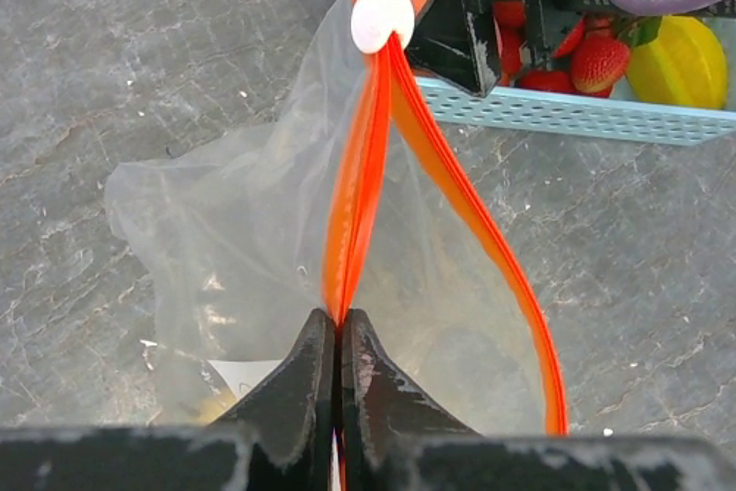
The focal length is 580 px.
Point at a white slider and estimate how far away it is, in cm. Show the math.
Location: (382, 21)
Edge pixels: (351, 20), (415, 20)
Size in the image = 415 − 351 = 64 px
True size ≈ 1.6 cm
Depth = focal length × true size ÷ size in the image = 580 × 1.6 ÷ 64 = 14.5 cm
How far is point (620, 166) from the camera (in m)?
0.456
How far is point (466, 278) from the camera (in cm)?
43.8
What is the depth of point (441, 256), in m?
0.438
